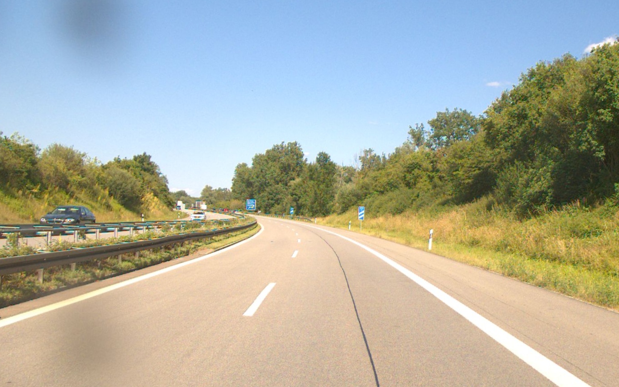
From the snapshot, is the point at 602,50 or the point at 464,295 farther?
the point at 602,50

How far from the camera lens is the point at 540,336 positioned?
31.0ft

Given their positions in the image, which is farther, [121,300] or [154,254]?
[154,254]

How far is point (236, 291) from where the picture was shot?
15.7 meters

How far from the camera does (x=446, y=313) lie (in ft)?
39.0

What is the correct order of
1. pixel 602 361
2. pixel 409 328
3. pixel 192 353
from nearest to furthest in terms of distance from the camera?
pixel 602 361 → pixel 192 353 → pixel 409 328

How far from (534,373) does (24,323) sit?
764 centimetres

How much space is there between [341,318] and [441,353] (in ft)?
10.6

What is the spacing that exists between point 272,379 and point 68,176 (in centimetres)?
7535

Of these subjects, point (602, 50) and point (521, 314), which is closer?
point (521, 314)

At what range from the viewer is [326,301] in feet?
44.6

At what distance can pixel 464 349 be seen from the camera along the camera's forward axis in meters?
8.58

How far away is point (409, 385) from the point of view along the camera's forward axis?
664cm

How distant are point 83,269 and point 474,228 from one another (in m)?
27.7

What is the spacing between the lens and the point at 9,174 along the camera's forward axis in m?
65.3

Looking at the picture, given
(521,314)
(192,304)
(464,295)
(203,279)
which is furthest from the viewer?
(203,279)

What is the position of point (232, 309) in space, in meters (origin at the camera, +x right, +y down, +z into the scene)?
(-1.30, 1.89, 12.52)

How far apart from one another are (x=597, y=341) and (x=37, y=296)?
10.5 m

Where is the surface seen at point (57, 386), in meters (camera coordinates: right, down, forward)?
(-2.36, 1.73, 6.97)

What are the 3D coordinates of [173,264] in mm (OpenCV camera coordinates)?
(-4597, 2291, 25095)

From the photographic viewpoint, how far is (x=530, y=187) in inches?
1448

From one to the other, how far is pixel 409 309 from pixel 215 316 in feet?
10.8

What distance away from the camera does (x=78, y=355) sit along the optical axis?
8433 millimetres
